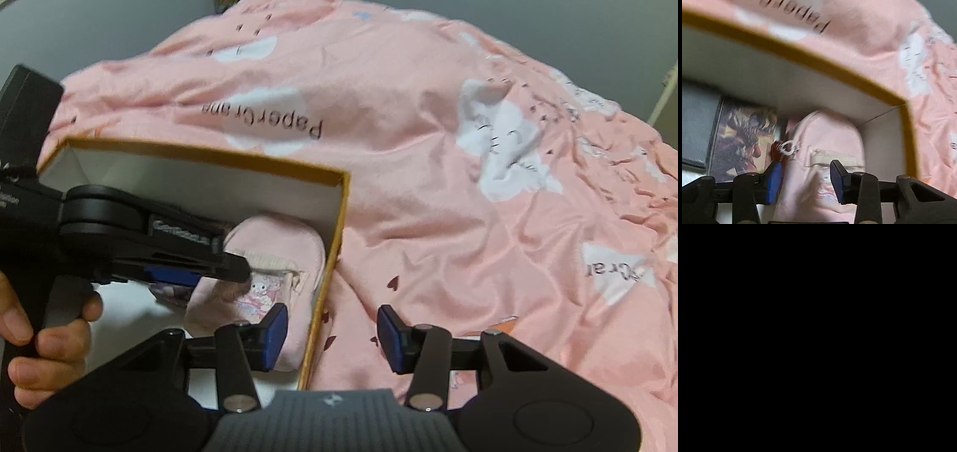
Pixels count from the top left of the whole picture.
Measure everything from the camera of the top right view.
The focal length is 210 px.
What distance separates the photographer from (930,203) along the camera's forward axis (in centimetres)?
6.4

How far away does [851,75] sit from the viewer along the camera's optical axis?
6.03 inches

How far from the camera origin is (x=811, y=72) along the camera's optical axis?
15.0 cm

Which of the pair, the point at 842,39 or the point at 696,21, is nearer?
the point at 696,21

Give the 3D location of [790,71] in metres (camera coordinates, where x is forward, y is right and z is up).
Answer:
(0.150, -0.021, 0.030)

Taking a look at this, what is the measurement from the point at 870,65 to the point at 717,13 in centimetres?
23.1

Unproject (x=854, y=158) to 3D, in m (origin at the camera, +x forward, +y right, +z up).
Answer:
(0.186, 0.032, -0.043)

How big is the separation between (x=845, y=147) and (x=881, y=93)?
0.060 meters

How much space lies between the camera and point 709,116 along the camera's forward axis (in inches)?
6.11

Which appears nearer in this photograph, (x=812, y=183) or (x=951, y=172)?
(x=812, y=183)

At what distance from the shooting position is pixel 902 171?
0.574 ft

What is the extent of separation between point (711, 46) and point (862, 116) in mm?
158

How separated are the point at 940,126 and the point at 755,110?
15.10 inches

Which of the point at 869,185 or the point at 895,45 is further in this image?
the point at 895,45

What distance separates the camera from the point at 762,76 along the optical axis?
155mm

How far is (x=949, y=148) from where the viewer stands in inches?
14.20

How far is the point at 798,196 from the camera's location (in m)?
0.147
